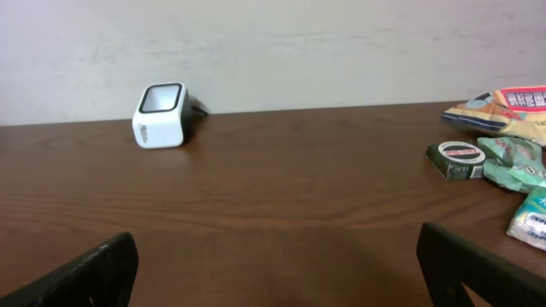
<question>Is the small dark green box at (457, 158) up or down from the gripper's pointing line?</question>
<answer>down</answer>
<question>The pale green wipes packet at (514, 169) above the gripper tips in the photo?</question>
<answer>yes</answer>
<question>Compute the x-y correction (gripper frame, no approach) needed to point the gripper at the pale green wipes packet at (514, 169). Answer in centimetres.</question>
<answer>29.9 right and 8.8 down</answer>
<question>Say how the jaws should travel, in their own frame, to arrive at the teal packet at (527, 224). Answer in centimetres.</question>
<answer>25.8 right, 11.0 down and 15.1 forward</answer>
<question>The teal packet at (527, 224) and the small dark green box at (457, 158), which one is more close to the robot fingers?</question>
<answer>teal packet</answer>
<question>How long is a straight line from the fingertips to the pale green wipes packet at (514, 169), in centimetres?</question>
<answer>38.7</answer>
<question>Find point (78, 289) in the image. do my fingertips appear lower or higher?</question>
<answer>higher</answer>
